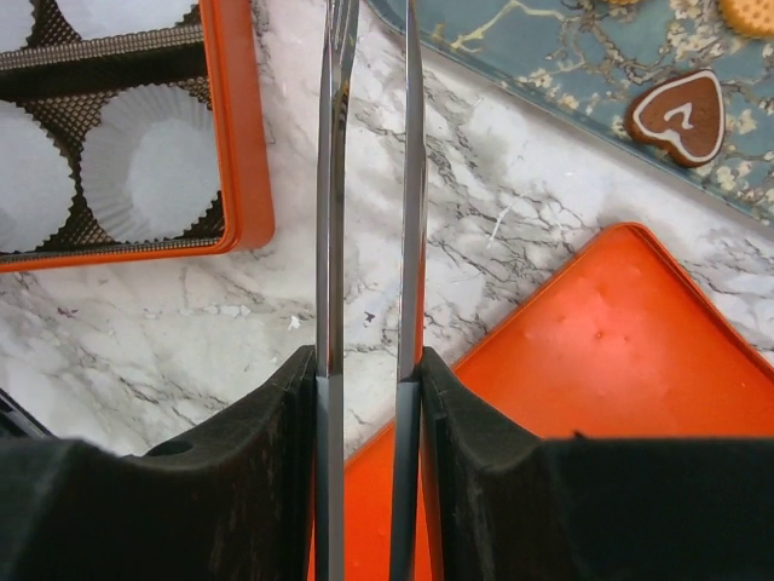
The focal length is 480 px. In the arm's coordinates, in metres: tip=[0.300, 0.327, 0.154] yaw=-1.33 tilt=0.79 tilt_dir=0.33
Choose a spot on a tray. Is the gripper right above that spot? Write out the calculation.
Tray: pixel (63, 78)
Spot straight below the gripper: (372, 356)
Error right in the image: about -0.181 m
Error up in the image: about 0.131 m
Image right, in the arm's axes = (cos(yaw), sin(yaw)) = (cos(-1.33), sin(-1.33)) = (0.238, -0.971)
Image up, in the arm's axes = (-sin(yaw), cos(yaw)) = (0.971, 0.238)
Move = error right * image right + error up * image up = -0.181 * (0.238, -0.971) + 0.131 * (0.971, 0.238) = (0.084, 0.207) m
Target = tip + move = (0.300, 0.327) + (0.084, 0.207) = (0.384, 0.534) m
Distance to move = sqrt(0.084^2 + 0.207^2) = 0.223 m
Lined up (within 0.02 m)? 0.223 >= 0.02, so no
